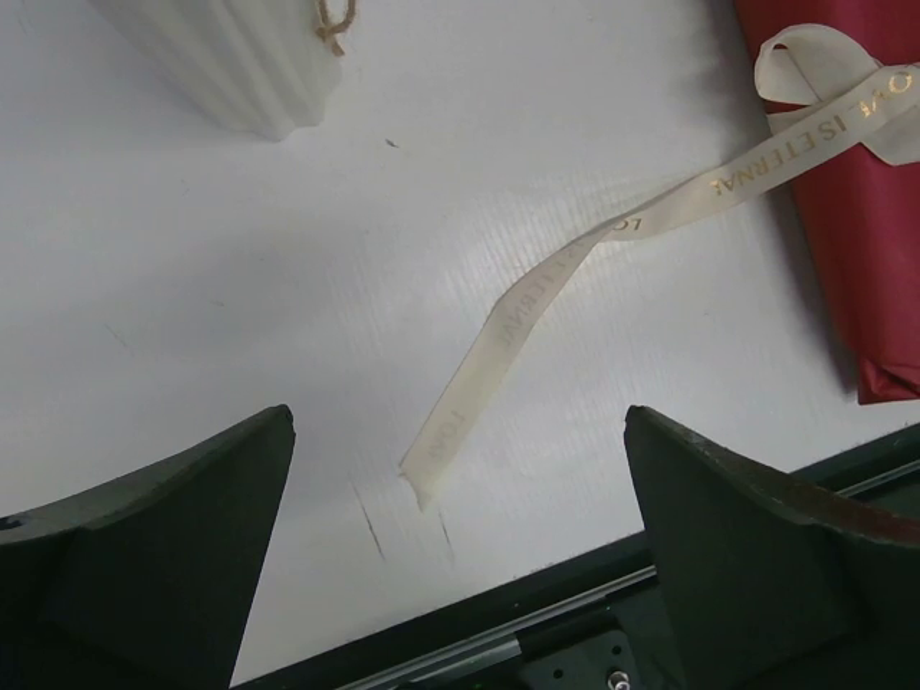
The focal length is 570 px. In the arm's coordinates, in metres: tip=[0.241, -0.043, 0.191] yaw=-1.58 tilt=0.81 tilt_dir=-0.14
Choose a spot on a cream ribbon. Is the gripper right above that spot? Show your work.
Cream ribbon: pixel (857, 99)
Going straight down, the gripper lands at: (418, 358)
Offset right in the image ~ 0.212 m
Offset up in the image ~ 0.131 m
Image right, in the arm's axes = (cos(yaw), sin(yaw)) = (cos(-1.58), sin(-1.58)) = (-0.009, -1.000)
Image up, in the arm's axes = (-sin(yaw), cos(yaw)) = (1.000, -0.009)
Move = offset right * image right + offset up * image up = 0.212 * (-0.009, -1.000) + 0.131 * (1.000, -0.009) = (0.129, -0.213) m
Goal = tip + move = (0.241, -0.043) + (0.129, -0.213) = (0.370, -0.256) m
Length of the move = sqrt(0.129**2 + (-0.213)**2) = 0.249 m
Lined up (within 0.02 m)? 0.249 >= 0.02, so no
